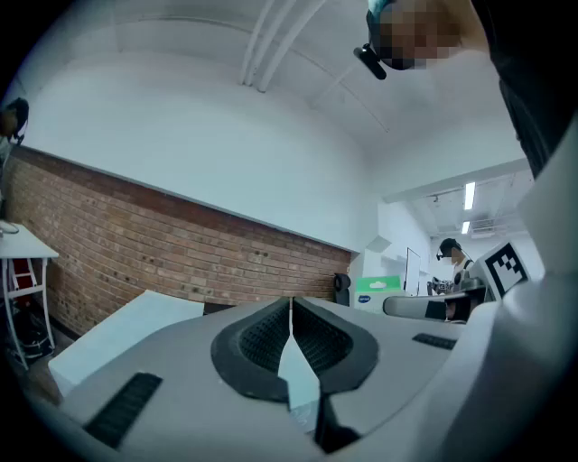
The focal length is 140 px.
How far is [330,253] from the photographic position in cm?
144.4

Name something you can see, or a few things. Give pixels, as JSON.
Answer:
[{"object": "bandage box", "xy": [379, 293]}]

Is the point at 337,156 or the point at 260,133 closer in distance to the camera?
the point at 260,133

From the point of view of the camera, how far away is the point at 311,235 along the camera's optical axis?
3.790 ft

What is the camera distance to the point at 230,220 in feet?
3.171

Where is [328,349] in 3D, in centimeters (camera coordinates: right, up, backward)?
(2.3, -7.0, -6.3)

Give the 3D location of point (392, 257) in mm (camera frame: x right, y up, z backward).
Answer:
(1688, -453, -1917)

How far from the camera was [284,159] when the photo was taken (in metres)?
1.104

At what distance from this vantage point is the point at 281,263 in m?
1.136

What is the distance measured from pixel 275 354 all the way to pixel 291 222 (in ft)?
3.292

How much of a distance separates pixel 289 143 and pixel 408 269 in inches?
106.24

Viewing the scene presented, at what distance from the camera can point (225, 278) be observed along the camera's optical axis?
89.6 cm

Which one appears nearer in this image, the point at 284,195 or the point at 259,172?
the point at 259,172

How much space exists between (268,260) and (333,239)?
2.147 feet

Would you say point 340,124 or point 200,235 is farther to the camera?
point 340,124

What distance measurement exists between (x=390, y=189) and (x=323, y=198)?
100.9 centimetres

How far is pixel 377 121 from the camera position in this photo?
1.473 m

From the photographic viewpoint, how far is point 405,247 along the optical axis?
2.343 meters
